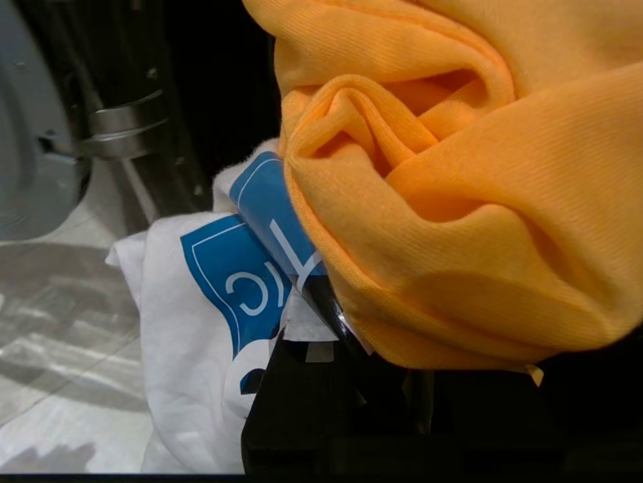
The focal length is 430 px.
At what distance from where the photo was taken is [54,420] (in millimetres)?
722

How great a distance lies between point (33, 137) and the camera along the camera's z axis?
1.311 ft

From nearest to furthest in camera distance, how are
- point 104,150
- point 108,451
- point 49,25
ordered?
point 49,25
point 104,150
point 108,451

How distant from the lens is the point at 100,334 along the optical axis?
0.82 m

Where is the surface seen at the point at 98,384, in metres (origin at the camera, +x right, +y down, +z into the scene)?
(-0.388, 0.248, 0.762)

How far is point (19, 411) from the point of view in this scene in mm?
731

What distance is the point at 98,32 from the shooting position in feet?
1.23

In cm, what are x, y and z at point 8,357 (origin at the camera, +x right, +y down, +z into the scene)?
(-56.0, 20.8, 78.9)

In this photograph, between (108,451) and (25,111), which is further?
(108,451)

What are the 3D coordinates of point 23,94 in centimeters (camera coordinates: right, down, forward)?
(-24.6, -12.2, 36.5)

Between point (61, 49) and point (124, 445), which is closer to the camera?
point (61, 49)

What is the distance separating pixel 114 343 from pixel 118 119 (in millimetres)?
542

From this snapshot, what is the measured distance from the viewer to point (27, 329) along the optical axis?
32.41 inches

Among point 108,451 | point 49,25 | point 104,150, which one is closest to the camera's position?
point 49,25

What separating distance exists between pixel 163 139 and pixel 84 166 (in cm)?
7.8

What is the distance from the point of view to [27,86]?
0.36 m

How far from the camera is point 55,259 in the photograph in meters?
0.93

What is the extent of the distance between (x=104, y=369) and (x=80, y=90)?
565mm

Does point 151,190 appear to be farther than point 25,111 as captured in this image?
Yes

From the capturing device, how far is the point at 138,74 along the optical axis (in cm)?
40.3

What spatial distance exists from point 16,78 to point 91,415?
0.58m

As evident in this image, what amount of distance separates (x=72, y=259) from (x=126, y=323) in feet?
0.71

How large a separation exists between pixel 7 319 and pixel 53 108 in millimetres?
654
